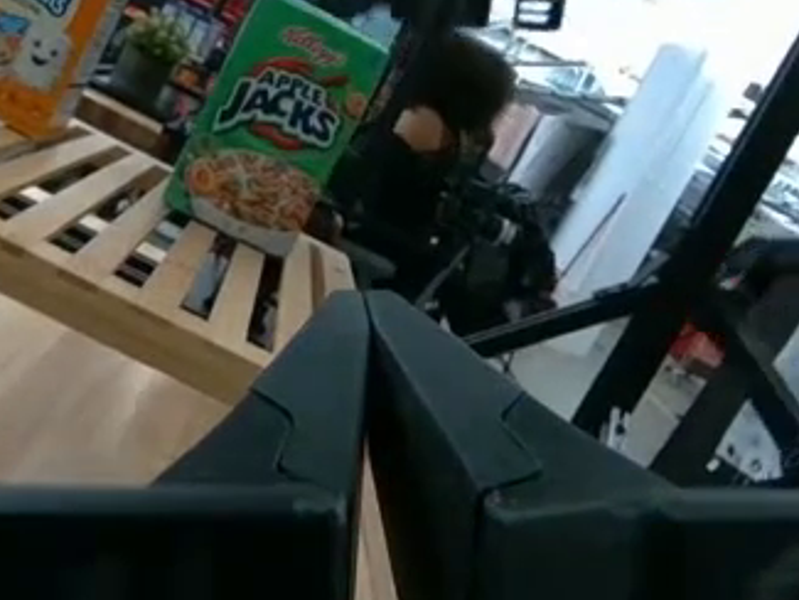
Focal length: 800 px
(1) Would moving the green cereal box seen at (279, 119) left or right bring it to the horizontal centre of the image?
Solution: right
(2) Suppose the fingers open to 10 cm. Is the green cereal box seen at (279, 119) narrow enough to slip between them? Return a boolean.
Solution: true
